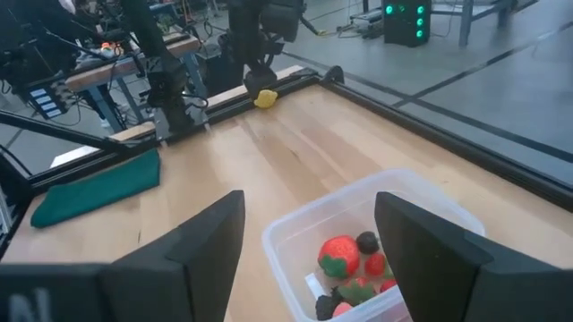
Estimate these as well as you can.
How much do the fingers need to go left or right to get in line with the dark berry located at (367, 241)?
[A] right 3.3 inches [B] left 3.3 inches
=> [A] right 3.3 inches
How far does the red strawberry located at (338, 255) sit to either side of the jaws?
[A] left 1.8 inches [B] right 1.8 inches
=> [B] right 1.8 inches
Given the wrist camera frame, should the end effector be moved up or down to point directly at the red strawberry located at (338, 255)?
[A] up [B] down
=> [B] down
How far back from the lens is the red strawberry located at (338, 255)?
[A] 11.9 inches [B] 6.3 inches [C] 22.6 inches [D] 42.8 inches
=> [A] 11.9 inches
